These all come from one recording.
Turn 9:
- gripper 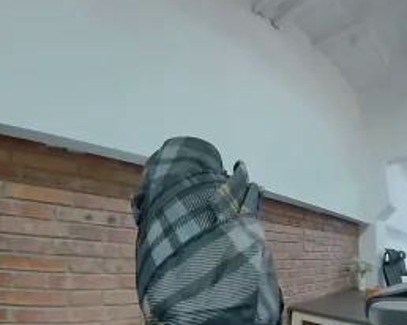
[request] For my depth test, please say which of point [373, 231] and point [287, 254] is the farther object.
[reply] Point [373, 231]
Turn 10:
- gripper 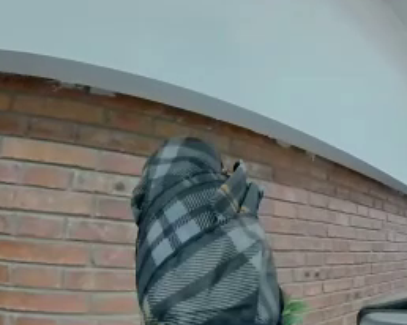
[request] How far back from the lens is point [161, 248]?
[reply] 0.09 m
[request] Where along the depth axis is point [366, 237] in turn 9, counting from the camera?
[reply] 2.27 m
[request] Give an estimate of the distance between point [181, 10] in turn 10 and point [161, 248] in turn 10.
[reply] 0.73 m
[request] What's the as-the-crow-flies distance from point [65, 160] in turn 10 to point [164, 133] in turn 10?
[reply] 0.29 m
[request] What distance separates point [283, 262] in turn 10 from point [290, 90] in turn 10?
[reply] 0.61 m
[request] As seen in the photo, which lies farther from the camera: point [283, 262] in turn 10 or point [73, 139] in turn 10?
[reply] Point [283, 262] in turn 10
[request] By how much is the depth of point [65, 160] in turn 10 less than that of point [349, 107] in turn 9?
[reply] 1.92 m
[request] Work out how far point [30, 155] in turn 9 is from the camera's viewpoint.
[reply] 0.84 m
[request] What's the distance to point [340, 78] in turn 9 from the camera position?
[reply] 2.60 m
